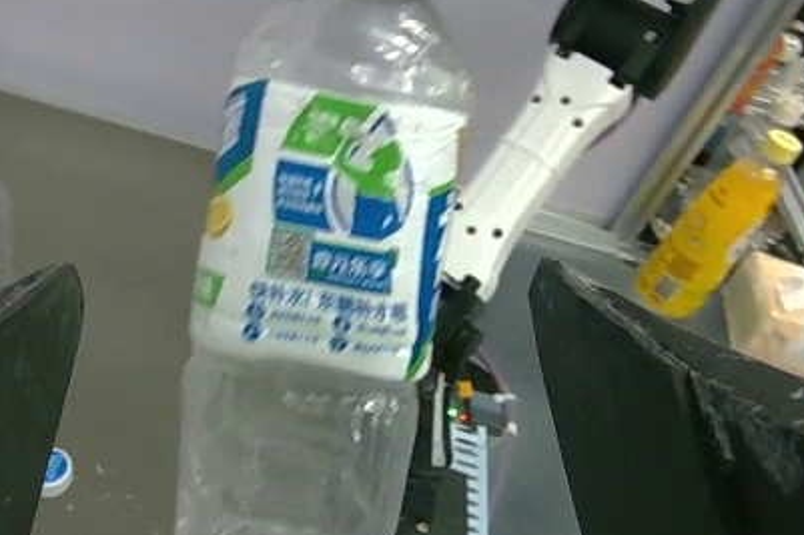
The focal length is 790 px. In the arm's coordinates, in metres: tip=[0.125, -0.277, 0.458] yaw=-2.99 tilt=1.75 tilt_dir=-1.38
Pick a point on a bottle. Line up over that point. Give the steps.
Bottle: pixel (347, 109)
Going straight down, the gripper lands at: (241, 498)
Offset right in the image ≈ 0.011 m
Offset up in the image ≈ 0.056 m
Image right, in the arm's axes = (cos(yaw), sin(yaw)) = (cos(-2.99), sin(-2.99)) = (-0.989, -0.151)
Image up, in the arm's axes = (-sin(yaw), cos(yaw)) = (0.151, -0.989)
Move = offset right × image right + offset up × image up = 0.011 × (-0.989, -0.151) + 0.056 × (0.151, -0.989) = (-0.002, -0.057) m
Target = tip + move = (0.125, -0.277) + (-0.002, -0.057) = (0.123, -0.334) m
Distance to move = √((-0.002)² + (-0.057)²) = 0.057 m
Lined up already (within 0.02 m)? 0.057 ≥ 0.02, so no
